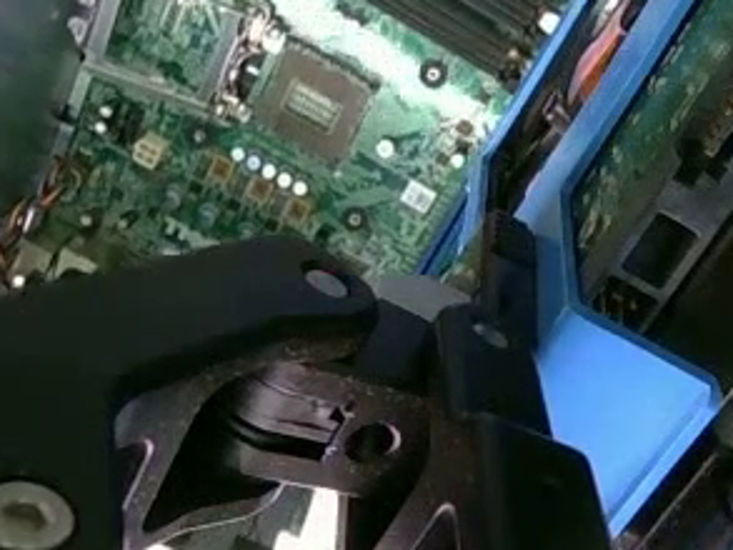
depth reading for the surface at (474, 541) - 8.4 cm
viewer distance to the surface at (414, 431) - 11.2 cm
depth order the surface at (121, 171) vs the surface at (253, 431) - farther - the surface at (121, 171)
depth at the surface at (666, 403) - 12.7 cm
Distance (the surface at (121, 171), the surface at (666, 403)) - 37.3 cm
range to the surface at (93, 46) - 42.4 cm
the surface at (208, 108) distance from lens - 44.2 cm
